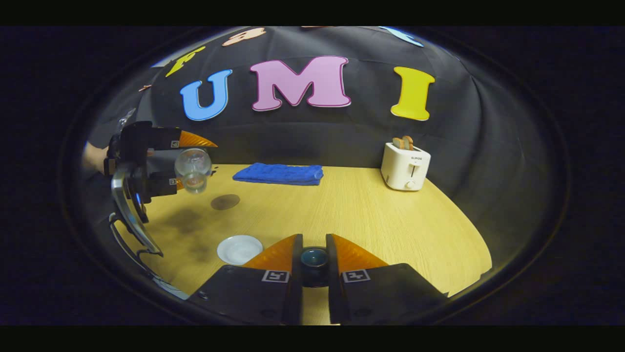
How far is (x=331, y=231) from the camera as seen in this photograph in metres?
0.349

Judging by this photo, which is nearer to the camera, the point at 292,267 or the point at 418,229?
the point at 292,267

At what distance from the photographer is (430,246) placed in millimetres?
253

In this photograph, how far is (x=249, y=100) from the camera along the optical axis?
1.864 ft

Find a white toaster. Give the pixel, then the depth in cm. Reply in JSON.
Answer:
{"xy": [406, 166], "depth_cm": 46.0}

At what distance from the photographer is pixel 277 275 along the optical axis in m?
0.068

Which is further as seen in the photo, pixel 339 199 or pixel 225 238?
pixel 339 199

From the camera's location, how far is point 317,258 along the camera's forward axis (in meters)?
0.106

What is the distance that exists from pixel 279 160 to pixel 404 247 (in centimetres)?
65.4

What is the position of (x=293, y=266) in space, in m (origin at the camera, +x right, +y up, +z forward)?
(-0.013, -0.061, 0.084)

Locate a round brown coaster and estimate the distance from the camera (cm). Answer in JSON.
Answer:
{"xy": [225, 201], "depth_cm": 46.9}

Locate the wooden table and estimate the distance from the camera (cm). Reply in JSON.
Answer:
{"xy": [370, 215], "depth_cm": 39.6}

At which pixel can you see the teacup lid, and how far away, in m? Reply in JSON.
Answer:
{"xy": [314, 257], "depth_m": 0.107}

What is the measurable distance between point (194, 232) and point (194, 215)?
0.310 ft

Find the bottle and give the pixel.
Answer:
(193,169)

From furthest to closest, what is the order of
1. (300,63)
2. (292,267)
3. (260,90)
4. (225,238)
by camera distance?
(260,90)
(300,63)
(225,238)
(292,267)

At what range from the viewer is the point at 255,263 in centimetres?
8.3

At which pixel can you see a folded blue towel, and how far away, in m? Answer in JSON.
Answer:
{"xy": [279, 173], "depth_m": 0.649}

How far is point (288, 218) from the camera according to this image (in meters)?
0.399

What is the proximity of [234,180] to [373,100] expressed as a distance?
27.95 inches

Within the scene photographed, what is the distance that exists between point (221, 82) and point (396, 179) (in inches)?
35.14

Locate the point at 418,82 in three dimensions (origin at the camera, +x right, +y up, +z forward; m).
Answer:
(0.460, 0.485, 0.434)

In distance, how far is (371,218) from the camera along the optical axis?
0.385 meters
